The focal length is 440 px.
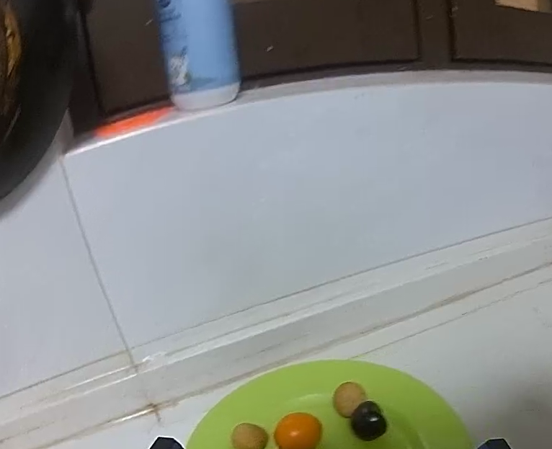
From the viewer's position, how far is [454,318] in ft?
1.44

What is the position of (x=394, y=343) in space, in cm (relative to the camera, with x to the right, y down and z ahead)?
(11.9, 11.7, 42.0)

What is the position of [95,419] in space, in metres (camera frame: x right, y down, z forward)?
(-0.179, 0.175, 0.371)

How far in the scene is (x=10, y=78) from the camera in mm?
247

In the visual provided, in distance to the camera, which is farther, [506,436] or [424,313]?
[424,313]

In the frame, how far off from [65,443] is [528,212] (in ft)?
1.93

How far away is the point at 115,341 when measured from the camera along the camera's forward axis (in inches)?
14.74

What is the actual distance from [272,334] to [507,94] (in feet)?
1.18

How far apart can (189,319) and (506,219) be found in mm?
379

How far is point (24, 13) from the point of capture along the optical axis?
0.24 metres

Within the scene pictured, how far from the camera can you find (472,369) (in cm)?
36.3

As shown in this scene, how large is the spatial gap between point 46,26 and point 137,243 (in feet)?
0.62

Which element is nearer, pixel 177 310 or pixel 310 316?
pixel 177 310

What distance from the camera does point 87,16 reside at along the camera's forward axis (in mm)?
343

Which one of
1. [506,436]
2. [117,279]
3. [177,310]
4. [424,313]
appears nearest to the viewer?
[506,436]

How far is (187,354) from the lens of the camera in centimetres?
39.0

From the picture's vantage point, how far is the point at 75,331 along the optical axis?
14.06 inches

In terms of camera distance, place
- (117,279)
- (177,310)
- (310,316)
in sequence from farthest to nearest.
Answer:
(310,316), (177,310), (117,279)

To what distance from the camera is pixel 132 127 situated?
13.40 inches

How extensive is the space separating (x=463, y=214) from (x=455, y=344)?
5.73 inches

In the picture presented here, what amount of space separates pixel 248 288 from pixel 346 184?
0.428 feet

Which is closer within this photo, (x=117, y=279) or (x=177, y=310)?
(x=117, y=279)

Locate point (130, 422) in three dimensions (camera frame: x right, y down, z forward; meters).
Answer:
(-0.144, 0.180, 0.375)
